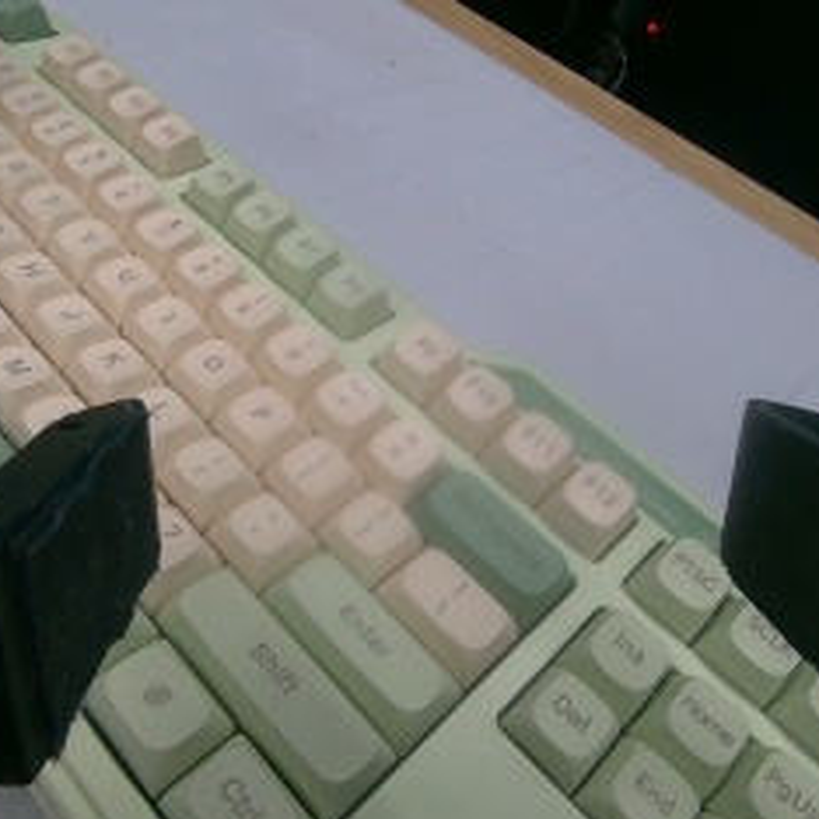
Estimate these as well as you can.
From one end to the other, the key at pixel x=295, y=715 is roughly 0.048 m.
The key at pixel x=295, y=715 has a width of 0.016 m.
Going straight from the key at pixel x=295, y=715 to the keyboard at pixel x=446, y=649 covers 0.033 m.
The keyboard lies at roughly 0.151 m from the camera.
